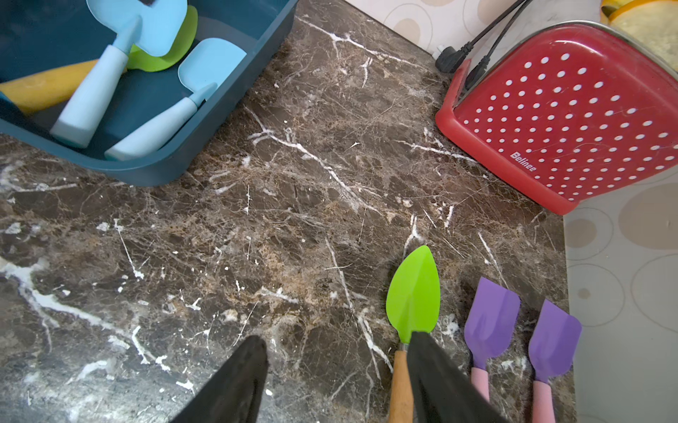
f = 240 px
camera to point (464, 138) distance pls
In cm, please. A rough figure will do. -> 38 centimetres
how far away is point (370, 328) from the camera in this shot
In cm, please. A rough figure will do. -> 27 centimetres
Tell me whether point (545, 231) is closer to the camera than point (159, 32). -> No
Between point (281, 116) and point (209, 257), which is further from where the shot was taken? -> Point (281, 116)
